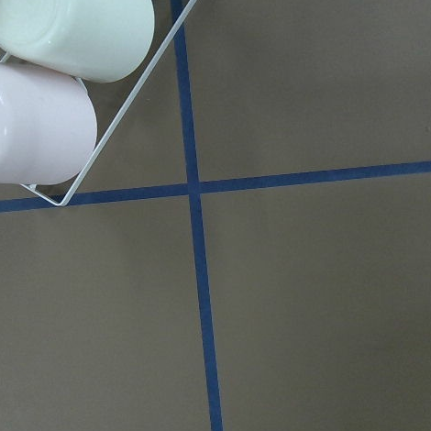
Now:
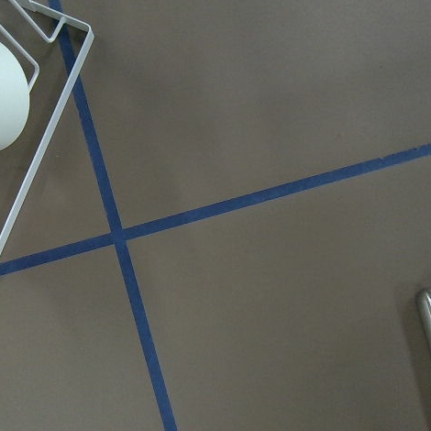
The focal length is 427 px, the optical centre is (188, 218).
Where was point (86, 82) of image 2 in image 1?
[189, 31]
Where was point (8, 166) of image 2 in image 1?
[99, 101]
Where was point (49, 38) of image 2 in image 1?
out of view
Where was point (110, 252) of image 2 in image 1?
[183, 202]
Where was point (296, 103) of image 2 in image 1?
[390, 89]
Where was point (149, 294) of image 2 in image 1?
[213, 249]
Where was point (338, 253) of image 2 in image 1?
[402, 243]
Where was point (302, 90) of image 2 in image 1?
[398, 77]
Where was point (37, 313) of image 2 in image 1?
[105, 246]
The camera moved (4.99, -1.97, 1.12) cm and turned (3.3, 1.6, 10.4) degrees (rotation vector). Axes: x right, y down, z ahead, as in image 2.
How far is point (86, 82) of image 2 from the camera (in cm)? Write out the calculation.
Same point in image 1: (189, 31)
Lens distortion: small
Without the rotation = (189, 31) rotated by (-3.3, -1.6, -10.4) degrees = (146, 63)
Parallax in x = 146 - 86 = 60 px
Pixels from centre = 146 - 188 = -42 px
Depth = (focal length · move right - pixels from centre · move ahead) / parallax = (427 · 4.99 - (-42) · 1.12) / 60 = (2130.73 - (-47.04)) / 60 = 2177.77 / 60 = 36.3 cm
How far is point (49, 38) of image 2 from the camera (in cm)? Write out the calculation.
Same point in image 1: out of view, so can't triangulate
Estimated depth ≈ 36.2 cm
